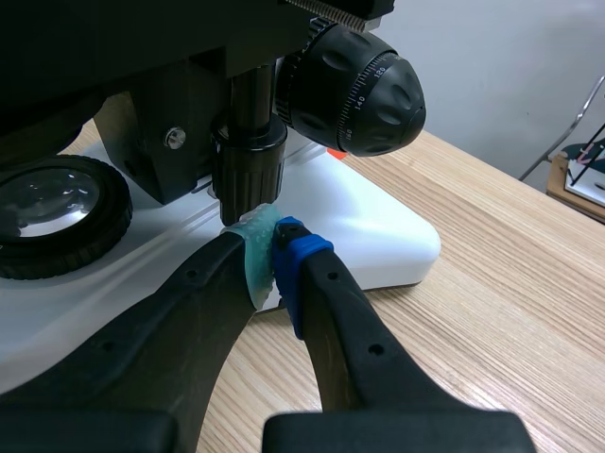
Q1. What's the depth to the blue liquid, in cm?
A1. Blue liquid not found

Q2. camera-to-point at (302,66) minus camera-to-point at (84,101), in cm?
A2. 8.0 cm

Q3. Where in the image do you see a small black knob stem, and how far from the camera (in cm)?
A3. (247,171), 13.1 cm

